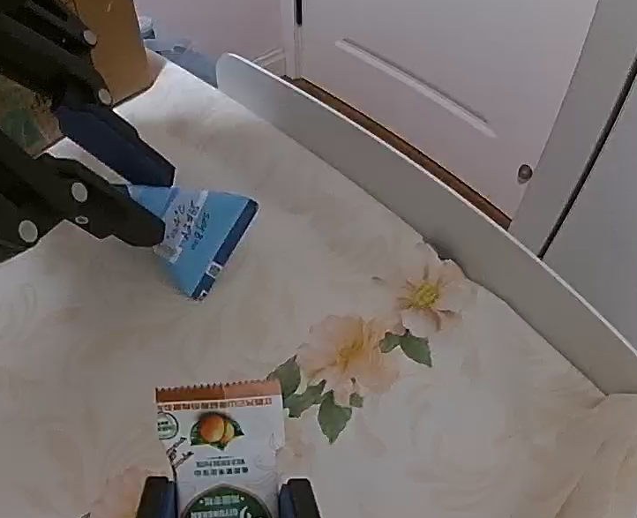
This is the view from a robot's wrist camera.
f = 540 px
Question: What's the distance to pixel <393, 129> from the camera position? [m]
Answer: 1.404 metres.

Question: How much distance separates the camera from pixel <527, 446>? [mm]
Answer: 182 millimetres from the camera.

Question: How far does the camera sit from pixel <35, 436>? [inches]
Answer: 6.7 inches, roughly.

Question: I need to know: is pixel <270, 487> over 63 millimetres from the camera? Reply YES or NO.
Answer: YES.

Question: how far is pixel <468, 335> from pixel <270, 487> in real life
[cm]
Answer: 12.2 centimetres or so.

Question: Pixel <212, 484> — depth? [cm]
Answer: About 10.6 centimetres.

